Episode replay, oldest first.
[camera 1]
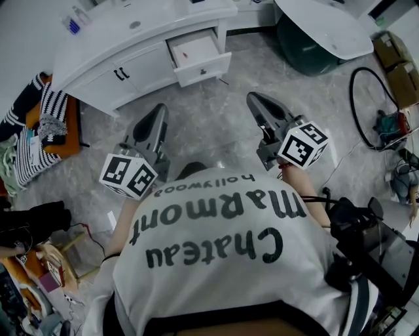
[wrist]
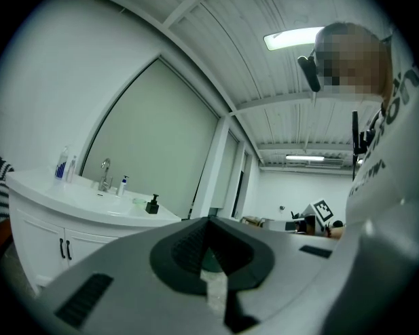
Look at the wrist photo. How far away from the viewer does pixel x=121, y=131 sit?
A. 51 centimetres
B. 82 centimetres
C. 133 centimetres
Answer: B.
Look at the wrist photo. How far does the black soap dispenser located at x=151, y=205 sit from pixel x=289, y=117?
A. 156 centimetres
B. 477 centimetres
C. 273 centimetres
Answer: C.
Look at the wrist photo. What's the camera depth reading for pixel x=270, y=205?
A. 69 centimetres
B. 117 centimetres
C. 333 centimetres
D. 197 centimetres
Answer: C.
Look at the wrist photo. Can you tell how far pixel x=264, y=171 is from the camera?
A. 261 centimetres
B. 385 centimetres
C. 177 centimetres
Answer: B.
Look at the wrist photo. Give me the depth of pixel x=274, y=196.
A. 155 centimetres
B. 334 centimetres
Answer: B.
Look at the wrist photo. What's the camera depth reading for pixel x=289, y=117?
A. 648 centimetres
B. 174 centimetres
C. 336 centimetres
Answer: B.
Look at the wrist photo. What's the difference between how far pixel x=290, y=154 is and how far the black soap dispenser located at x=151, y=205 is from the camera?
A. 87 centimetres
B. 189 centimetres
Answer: B.
